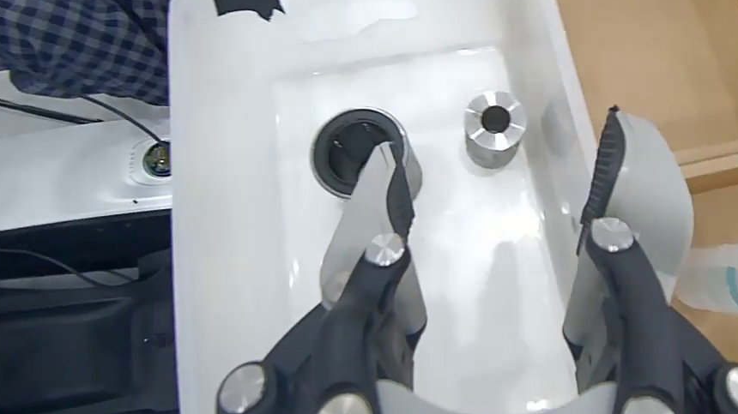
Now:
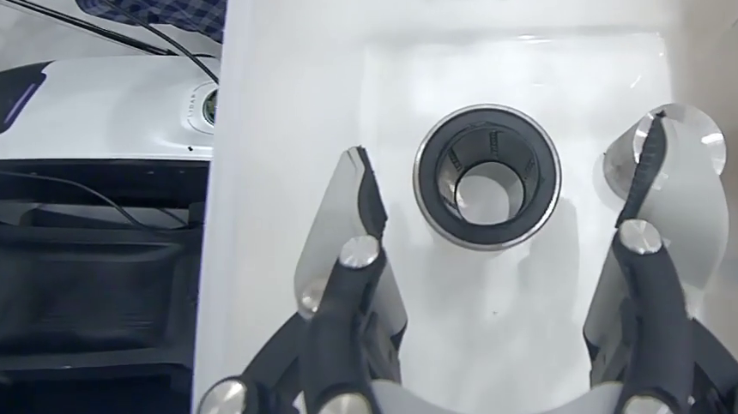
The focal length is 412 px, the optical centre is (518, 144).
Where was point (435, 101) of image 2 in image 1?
hidden
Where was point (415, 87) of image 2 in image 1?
[318, 108]
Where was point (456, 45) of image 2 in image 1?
[346, 74]
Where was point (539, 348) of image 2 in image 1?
[432, 280]
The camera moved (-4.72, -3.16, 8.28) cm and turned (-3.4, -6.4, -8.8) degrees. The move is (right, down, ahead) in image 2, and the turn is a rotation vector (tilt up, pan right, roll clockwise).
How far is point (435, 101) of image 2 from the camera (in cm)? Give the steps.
In image 1: hidden, so can't triangulate
Depth by eye: about 21.8 cm
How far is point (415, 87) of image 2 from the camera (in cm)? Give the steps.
In image 1: (318, 108)
Lens distortion: small
With the camera's turn undone = (318, 108) rotated by (3.4, 6.4, 8.8) degrees = (380, 60)
Parallax in x = 380 - 415 = -35 px
Pixels from centre = 380 - 518 = -138 px
Depth = (focal length * move right - pixels from centre * move ahead) / parallax = (412 * (-4.72) - (-138) * 8.28) / (-35) = (-1944.64 - (-1142.64)) / (-35) = -802 / (-35) = 22.9 cm
